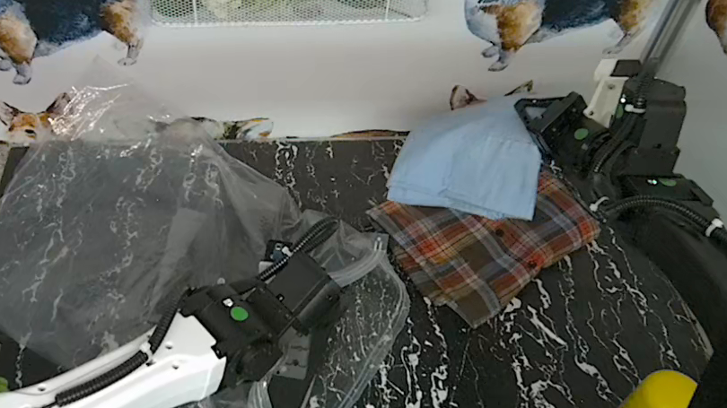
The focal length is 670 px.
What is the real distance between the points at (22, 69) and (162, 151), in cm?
27.3
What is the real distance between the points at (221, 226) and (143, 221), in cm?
20.7
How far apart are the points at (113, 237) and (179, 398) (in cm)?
60.9
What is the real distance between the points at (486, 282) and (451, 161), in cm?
21.1
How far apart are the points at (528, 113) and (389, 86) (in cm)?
37.3
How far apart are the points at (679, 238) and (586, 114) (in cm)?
23.8
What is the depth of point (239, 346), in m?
0.55
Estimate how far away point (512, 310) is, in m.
1.01
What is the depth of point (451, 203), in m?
0.94
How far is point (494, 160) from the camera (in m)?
0.88
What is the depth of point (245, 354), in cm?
56.3
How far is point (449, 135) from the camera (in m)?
0.94
